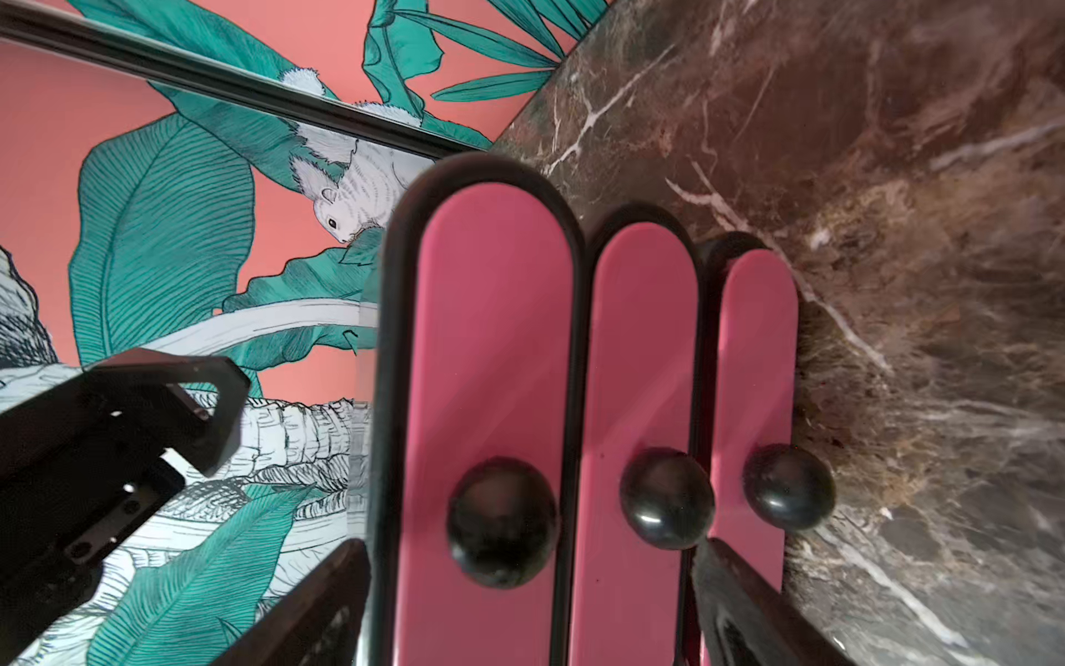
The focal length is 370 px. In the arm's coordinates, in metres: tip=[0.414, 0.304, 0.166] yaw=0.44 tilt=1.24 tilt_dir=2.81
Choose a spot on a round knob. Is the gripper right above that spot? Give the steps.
Round knob: pixel (501, 509)
Going straight down, the gripper lands at: (529, 555)
Offset right in the image ≈ -0.003 m
Offset up in the image ≈ 0.010 m
Image right, in the arm's axes = (cos(yaw), sin(yaw)) = (cos(0.44), sin(0.44)) = (0.905, 0.426)
Image up, in the arm's axes = (-sin(yaw), cos(yaw)) = (-0.426, 0.905)
Move = offset right × image right + offset up × image up = -0.003 × (0.905, 0.426) + 0.010 × (-0.426, 0.905) = (-0.007, 0.008) m
New position = tip + move = (0.414, 0.304) + (-0.007, 0.008) = (0.407, 0.312) m
Distance to move = √((-0.007)² + 0.008²) = 0.011 m
Lined up (within 0.02 m)? 0.011 < 0.02, so yes
